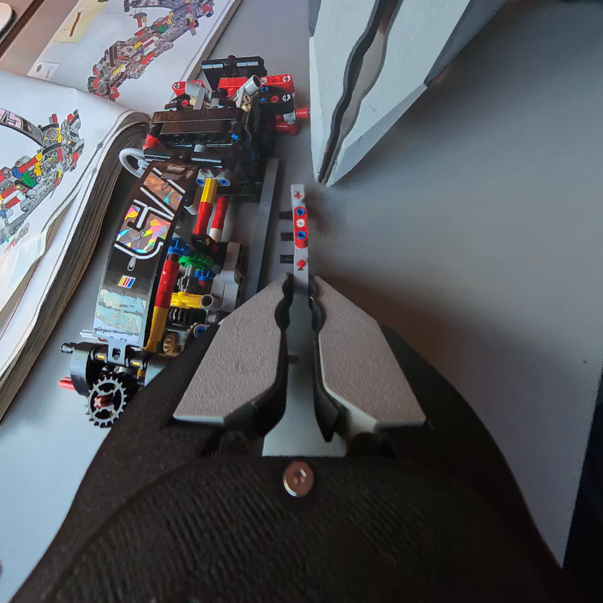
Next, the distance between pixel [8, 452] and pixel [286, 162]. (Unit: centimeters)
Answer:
26.6 cm.
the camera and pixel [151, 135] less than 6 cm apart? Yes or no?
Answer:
No.
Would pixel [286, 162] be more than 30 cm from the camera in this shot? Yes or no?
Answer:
No.
